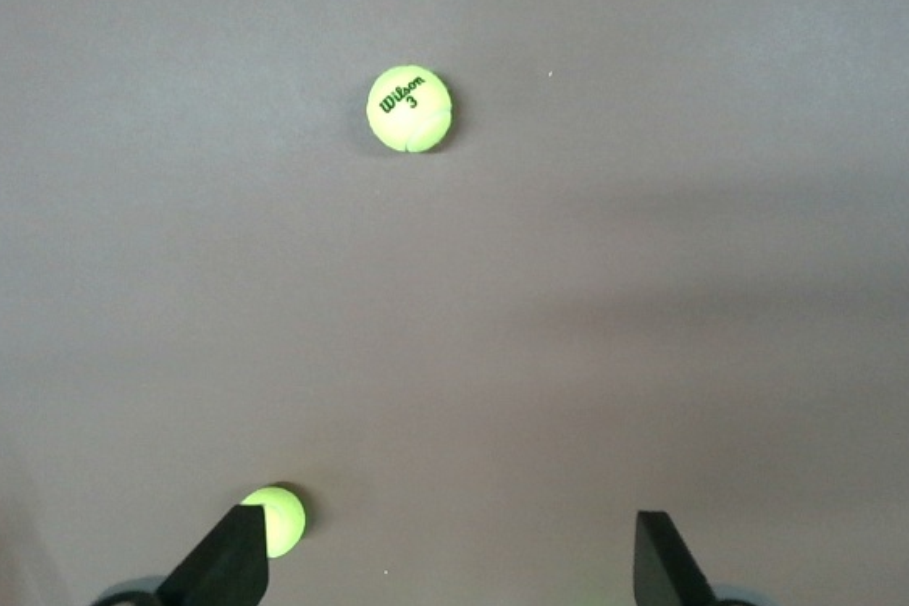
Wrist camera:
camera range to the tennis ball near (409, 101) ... 48.7 cm
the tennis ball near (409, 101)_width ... 6.7 cm
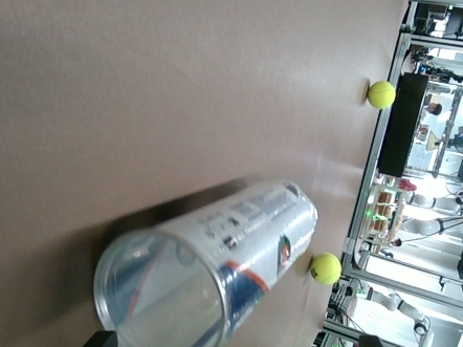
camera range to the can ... 22.0 cm
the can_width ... 7.1 cm
